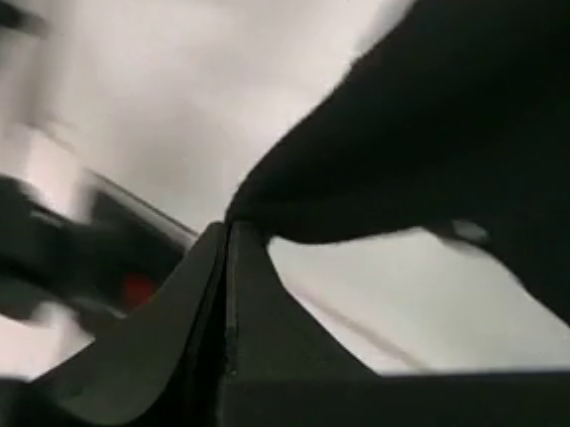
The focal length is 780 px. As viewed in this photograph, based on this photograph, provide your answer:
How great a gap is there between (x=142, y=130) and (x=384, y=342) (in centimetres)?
31.6

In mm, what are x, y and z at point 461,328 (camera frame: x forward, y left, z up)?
(350, -77, -50)

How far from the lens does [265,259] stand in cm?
12.5

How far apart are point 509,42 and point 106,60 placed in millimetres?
487

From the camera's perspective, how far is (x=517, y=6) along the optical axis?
0.933 feet

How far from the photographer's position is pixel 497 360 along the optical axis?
0.334 metres

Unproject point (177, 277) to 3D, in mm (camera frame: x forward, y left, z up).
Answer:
(116, 16, -9)

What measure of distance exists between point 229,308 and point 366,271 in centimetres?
30.5

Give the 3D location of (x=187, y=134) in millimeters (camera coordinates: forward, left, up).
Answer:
(563, 71, 58)

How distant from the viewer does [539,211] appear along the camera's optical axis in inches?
11.71

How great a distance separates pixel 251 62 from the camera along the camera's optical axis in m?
0.501

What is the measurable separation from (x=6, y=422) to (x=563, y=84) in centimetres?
28.0

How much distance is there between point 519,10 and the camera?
0.932 feet

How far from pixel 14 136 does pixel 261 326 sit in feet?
2.556

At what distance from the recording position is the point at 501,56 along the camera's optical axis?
0.941 feet

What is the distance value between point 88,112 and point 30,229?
0.775 ft

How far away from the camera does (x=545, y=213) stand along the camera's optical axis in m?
0.298

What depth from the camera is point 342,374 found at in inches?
3.04
